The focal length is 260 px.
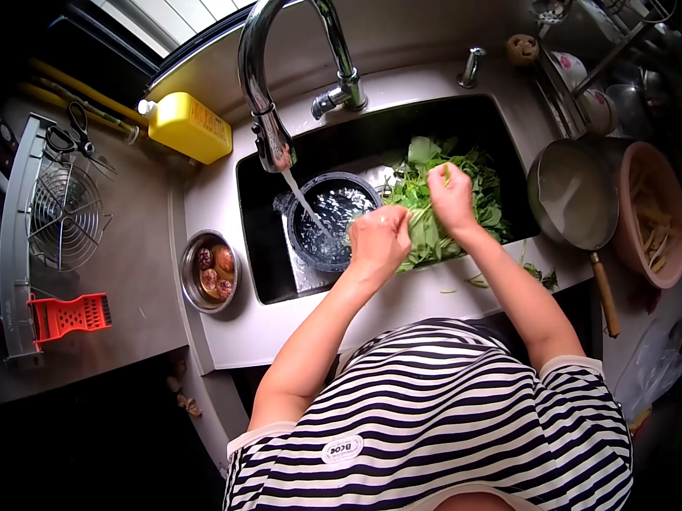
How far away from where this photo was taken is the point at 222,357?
550 mm

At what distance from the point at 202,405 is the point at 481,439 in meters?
0.624

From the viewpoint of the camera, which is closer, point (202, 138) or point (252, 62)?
point (252, 62)

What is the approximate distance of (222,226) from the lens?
0.564 metres

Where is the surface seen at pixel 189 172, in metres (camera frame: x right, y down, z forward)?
(-0.397, -0.215, 0.574)

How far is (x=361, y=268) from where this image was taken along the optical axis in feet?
1.041

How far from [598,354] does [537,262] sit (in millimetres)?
323

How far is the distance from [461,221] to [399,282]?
0.185 metres

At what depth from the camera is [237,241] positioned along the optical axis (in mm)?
550

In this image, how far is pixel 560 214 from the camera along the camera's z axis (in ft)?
1.219

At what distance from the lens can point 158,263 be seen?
0.514m

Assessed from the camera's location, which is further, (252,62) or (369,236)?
(369,236)

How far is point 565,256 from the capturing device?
39.4 cm

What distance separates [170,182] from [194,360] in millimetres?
437

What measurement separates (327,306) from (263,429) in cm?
16.8

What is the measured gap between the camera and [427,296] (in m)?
0.459

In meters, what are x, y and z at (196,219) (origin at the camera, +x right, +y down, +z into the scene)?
(-0.366, -0.093, 0.587)

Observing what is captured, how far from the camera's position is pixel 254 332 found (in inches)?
20.96

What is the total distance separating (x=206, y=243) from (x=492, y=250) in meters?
0.572

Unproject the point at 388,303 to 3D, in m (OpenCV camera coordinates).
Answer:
(0.087, 0.088, 0.475)

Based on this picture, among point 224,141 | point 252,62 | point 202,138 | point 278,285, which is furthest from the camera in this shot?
point 278,285

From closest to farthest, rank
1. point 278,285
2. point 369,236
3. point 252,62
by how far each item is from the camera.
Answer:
point 252,62, point 369,236, point 278,285
